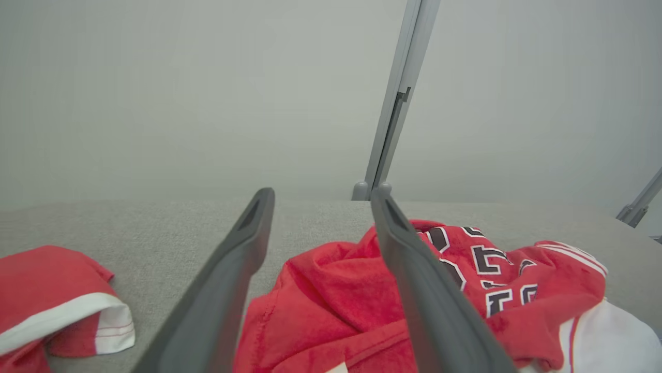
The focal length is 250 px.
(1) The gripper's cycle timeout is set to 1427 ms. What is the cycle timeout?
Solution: 1427 ms
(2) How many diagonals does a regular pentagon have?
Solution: A regular pentagon has five diagonals.
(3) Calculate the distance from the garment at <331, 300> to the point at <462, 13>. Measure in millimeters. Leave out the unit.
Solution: 607
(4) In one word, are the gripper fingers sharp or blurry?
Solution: Blurry
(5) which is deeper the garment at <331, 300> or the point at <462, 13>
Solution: point at <462, 13>
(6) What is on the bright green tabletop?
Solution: The surface is grey, not green; red fabric lies on it.
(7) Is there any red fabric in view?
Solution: Yes, there is red fabric on the grey surface.
